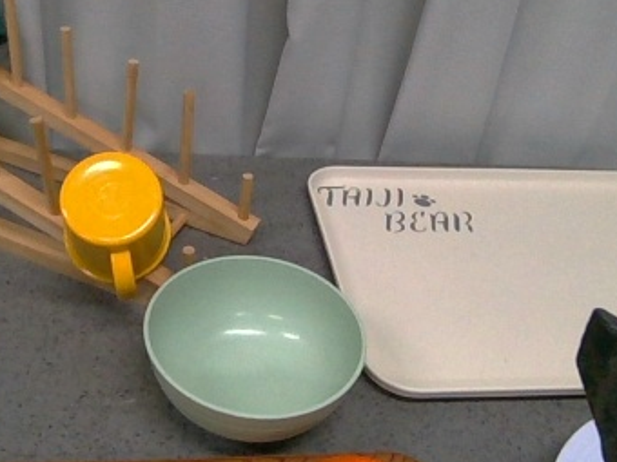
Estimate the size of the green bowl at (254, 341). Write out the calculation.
Actual size ~ 13.2 cm
Opposite edges: (147, 348), (363, 348)
Size in the image = 363 - 147 = 216 px
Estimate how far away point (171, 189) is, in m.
0.617
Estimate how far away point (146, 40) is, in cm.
66.8
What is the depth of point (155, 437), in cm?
44.4
